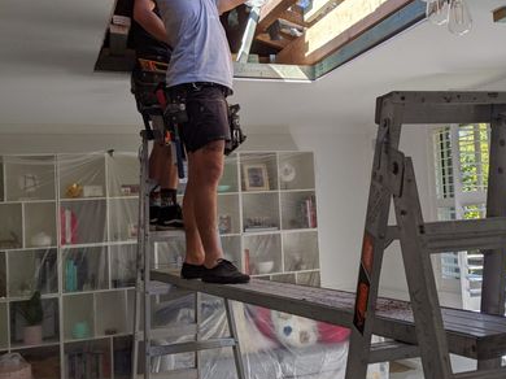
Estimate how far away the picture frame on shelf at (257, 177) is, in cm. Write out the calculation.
Endpoints: (242, 177), (269, 177)
Actual size ~ 24.9 cm
Apparent size = 269 - 242 = 27 px
Focal length ~ 610 px
Distance from the camera = focal length * actual size / apparent size = 610 * 24.9 / 27 = 562.6 cm
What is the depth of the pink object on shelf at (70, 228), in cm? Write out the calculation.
Endpoints: (69, 208), (69, 245)
Actual size ~ 30.7 cm
Apparent size = 245 - 208 = 37 px
Distance from the camera = focal length * actual size / apparent size = 610 * 30.7 / 37 = 506.1 cm
